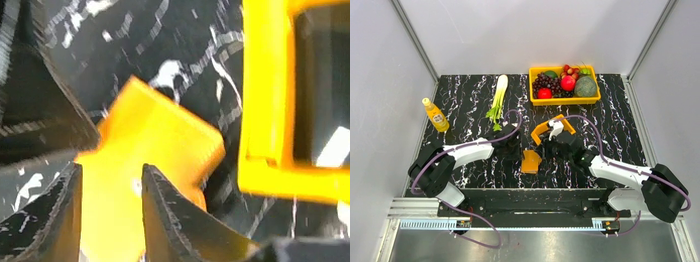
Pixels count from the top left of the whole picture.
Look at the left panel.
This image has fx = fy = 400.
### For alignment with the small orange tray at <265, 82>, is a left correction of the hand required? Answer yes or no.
No

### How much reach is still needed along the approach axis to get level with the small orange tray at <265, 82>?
0.061 m or so.

